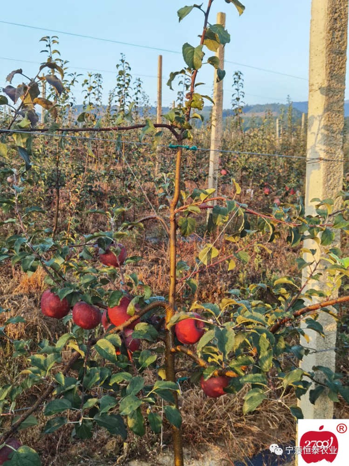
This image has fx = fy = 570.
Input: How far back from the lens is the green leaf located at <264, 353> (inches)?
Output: 54.5
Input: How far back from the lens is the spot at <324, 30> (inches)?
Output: 75.6
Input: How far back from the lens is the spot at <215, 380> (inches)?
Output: 59.2
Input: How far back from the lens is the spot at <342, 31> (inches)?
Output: 76.3
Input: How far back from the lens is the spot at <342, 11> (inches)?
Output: 75.6
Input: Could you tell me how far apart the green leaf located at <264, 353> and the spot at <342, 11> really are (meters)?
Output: 1.224
